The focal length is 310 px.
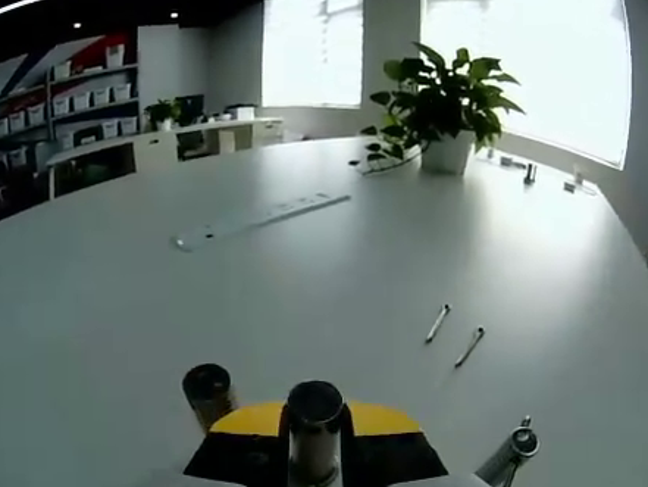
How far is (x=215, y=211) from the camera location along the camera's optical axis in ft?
1.502

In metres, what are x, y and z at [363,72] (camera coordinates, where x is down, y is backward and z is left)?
(-1.673, -2.711, -0.401)

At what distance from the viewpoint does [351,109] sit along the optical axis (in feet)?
10.063

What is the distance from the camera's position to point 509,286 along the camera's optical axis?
29.1cm

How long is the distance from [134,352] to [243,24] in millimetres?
5197

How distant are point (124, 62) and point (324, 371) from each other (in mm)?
5843

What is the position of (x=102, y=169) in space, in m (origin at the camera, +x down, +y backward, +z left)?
(-1.161, -3.648, 3.229)

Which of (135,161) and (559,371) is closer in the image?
(559,371)

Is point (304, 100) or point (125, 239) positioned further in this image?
point (304, 100)

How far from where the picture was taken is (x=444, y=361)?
199mm

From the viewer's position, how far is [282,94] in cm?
376.0

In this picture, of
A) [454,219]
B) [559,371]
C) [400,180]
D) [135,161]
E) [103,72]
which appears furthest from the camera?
[103,72]

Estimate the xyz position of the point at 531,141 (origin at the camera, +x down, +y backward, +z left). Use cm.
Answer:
(-78.8, -187.3, -155.2)

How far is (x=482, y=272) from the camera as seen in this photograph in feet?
1.033

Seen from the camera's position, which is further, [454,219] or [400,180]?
[400,180]

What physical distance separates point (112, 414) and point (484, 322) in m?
0.290

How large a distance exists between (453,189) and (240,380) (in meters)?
0.611

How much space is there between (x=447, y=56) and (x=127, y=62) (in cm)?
485.7

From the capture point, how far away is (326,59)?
121.45 inches

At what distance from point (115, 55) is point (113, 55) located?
27 mm

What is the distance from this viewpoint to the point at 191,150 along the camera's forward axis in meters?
3.770

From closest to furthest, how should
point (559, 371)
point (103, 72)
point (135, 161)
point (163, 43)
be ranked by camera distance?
point (559, 371) → point (135, 161) → point (103, 72) → point (163, 43)

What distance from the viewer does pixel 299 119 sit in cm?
366.2
